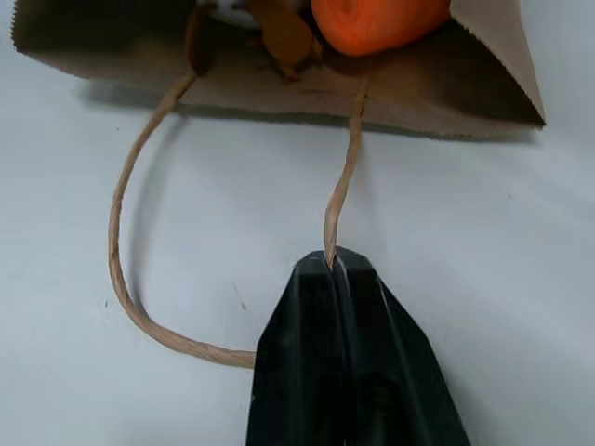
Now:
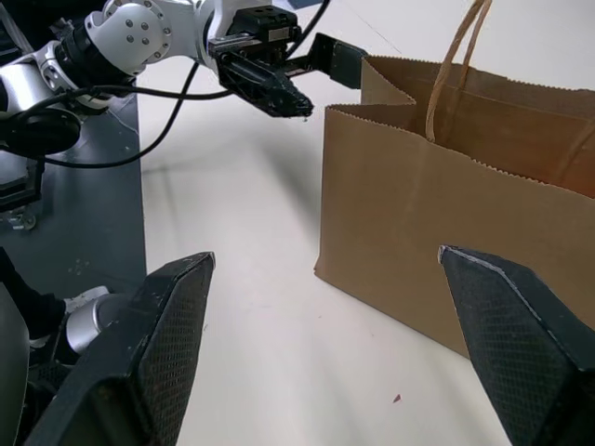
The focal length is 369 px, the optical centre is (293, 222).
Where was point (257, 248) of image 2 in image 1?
out of view
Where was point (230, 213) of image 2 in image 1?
out of view
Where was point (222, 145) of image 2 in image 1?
out of view
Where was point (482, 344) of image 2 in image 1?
on the gripper
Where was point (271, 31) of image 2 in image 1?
out of view
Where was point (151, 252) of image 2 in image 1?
out of view
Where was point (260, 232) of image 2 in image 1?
out of view
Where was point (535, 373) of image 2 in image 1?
on the gripper
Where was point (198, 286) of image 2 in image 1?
on the gripper
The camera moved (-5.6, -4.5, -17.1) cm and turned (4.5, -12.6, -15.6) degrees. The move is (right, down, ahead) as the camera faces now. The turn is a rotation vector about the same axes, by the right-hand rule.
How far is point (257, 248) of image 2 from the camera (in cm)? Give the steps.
Match in image 1: out of view, so can't triangulate
Depth by eye ≈ 32.5 cm
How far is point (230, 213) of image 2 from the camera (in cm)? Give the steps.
Match in image 1: out of view, so can't triangulate
Depth by eye ≈ 35.3 cm
